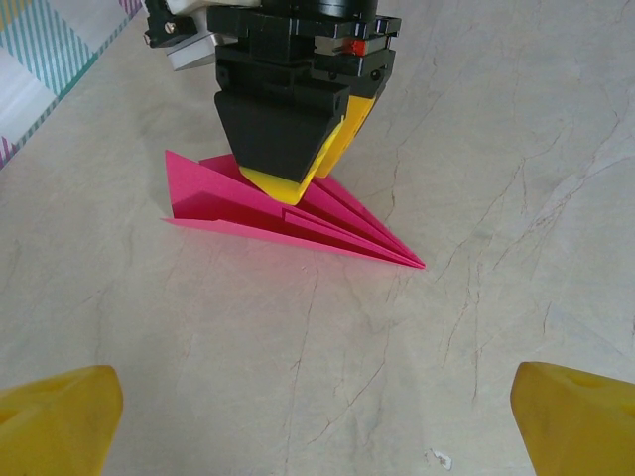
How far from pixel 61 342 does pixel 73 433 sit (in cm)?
27.1

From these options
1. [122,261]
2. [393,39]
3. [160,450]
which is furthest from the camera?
[393,39]

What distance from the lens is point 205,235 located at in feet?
1.015

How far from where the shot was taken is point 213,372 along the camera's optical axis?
0.819ft

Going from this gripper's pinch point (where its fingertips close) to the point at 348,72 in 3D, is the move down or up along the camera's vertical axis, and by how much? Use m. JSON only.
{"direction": "up", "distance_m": 0.112}

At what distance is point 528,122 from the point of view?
271 mm

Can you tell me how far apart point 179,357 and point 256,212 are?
4.40 inches

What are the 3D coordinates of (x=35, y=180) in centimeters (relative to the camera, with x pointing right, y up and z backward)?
(-30.6, 6.5, -42.6)

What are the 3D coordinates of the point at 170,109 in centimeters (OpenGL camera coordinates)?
(-15.1, 13.8, -41.3)

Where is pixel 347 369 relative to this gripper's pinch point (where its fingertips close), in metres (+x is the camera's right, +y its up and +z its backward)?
(0.020, -0.040, -0.133)

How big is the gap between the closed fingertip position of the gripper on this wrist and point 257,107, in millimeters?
131

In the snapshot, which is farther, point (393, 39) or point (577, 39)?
point (393, 39)

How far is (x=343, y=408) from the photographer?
0.707 feet

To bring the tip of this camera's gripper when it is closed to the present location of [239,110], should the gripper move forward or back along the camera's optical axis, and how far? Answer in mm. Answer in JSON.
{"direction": "forward", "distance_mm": 89}

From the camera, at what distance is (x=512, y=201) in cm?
24.5

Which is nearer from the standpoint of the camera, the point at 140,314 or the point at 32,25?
the point at 140,314

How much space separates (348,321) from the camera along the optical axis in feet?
0.785

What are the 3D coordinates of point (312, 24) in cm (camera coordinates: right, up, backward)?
(0.0, 8.6, -15.5)

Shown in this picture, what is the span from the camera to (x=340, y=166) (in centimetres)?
30.2

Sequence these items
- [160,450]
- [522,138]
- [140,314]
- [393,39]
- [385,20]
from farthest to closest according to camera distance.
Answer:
[393,39] > [140,314] > [522,138] > [160,450] > [385,20]

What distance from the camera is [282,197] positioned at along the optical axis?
20.4cm

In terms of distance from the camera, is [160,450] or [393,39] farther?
[393,39]

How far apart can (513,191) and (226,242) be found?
0.669ft

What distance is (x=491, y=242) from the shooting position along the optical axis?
23.7cm

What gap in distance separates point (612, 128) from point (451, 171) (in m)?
0.103

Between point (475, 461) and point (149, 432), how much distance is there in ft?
0.624
